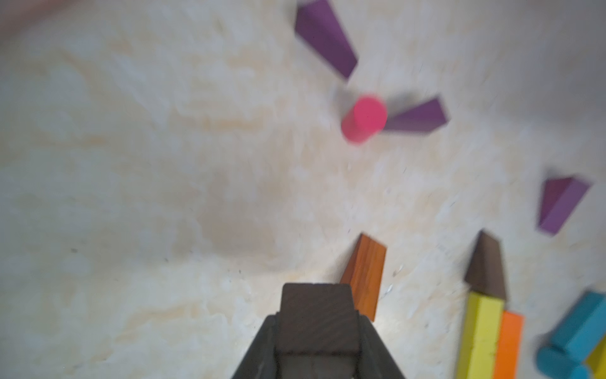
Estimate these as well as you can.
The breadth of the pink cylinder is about 1 inch.
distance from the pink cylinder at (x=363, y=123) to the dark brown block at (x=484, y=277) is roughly 7 inches
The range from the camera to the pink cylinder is 7 inches.
